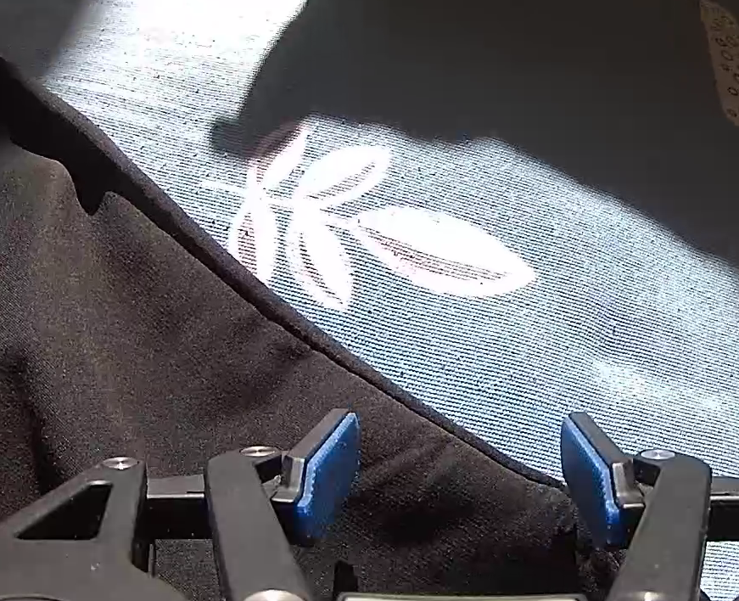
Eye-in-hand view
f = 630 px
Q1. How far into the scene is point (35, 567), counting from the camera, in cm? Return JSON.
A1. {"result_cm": 6.2}

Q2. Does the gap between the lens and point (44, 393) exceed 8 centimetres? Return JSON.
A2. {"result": true}

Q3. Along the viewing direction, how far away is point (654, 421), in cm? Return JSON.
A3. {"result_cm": 20.1}

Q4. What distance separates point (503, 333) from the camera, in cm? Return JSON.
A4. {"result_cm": 21.0}

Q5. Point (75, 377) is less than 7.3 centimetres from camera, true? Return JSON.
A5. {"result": false}

